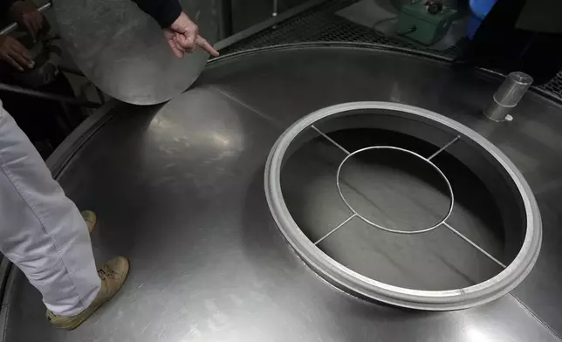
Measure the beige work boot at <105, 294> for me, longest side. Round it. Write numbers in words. Twenty-five centimetres.
